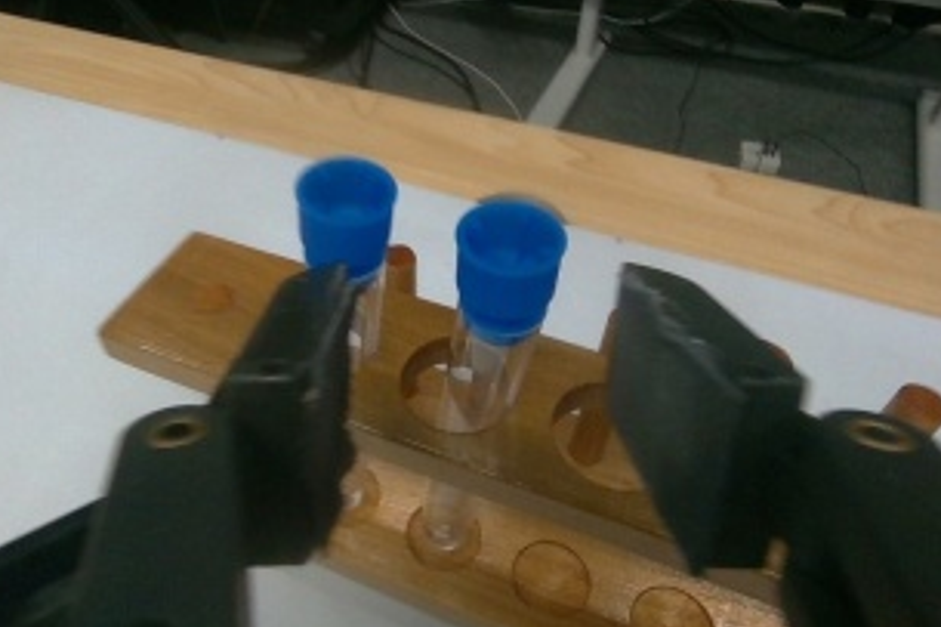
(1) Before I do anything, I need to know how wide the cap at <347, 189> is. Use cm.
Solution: 1.4 centimeters
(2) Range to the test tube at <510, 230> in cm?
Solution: Its depth is about 10.1 centimeters.
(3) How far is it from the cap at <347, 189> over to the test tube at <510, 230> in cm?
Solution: 2.8 centimeters or so.
